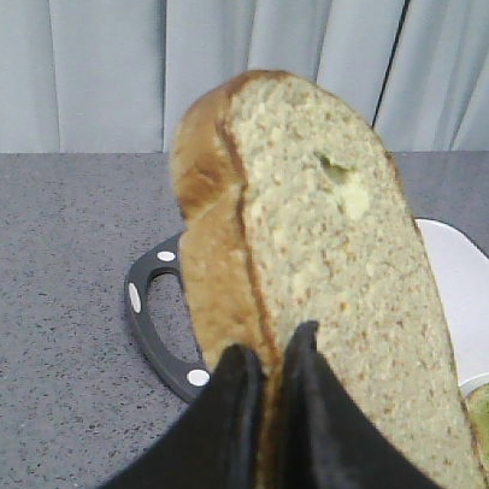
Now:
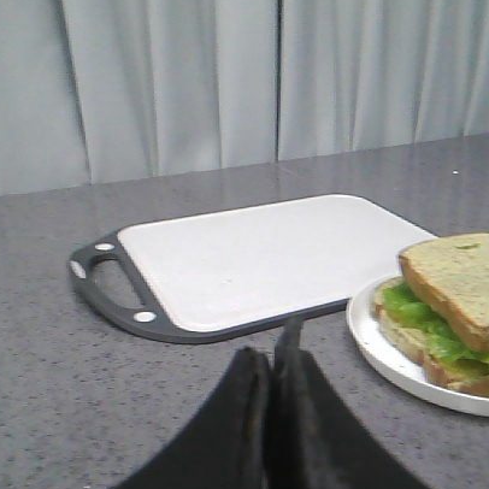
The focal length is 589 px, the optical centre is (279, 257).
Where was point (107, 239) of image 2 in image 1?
[170, 244]
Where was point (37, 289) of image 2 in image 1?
[87, 304]
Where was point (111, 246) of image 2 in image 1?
[173, 255]
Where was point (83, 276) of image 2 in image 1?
[138, 309]
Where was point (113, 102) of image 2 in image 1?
[201, 67]
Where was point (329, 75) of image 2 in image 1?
[447, 63]
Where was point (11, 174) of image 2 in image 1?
[79, 129]
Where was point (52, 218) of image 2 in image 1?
[115, 196]
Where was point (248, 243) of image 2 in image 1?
hidden
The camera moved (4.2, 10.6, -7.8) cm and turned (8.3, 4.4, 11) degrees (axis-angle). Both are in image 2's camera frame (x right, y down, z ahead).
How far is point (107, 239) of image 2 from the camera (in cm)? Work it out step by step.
Match in image 1: (170, 244)
Lens distortion: small
With the camera's turn undone = (170, 244) rotated by (-8.3, -4.4, -11) degrees = (129, 356)
Disparity in y = 356 − 239 = 117 px
Pixels from centre = 356 − 257 = 99 px
Depth = (focal length × move down − pixels from centre × move ahead) ÷ disparity = (589 × 10.6 − 99 × (-7.8)) ÷ 117 = (6243.4 − (-772.2)) ÷ 117 = 7015.6 ÷ 117 = 60.0 cm
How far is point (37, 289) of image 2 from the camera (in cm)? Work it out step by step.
Match in image 1: (87, 304)
Lens distortion: small
With the camera's turn undone = (87, 304) rotated by (-8.3, -4.4, -11) degrees = (51, 436)
Disparity in y = 436 − 289 = 147 px
Pixels from centre = 436 − 257 = 179 px
Depth = (focal length × move down − pixels from centre × move ahead) ÷ disparity = (589 × 10.6 − 179 × (-7.8)) ÷ 147 = (6243.4 − (-1396.2)) ÷ 147 = 7639.6 ÷ 147 = 52.0 cm
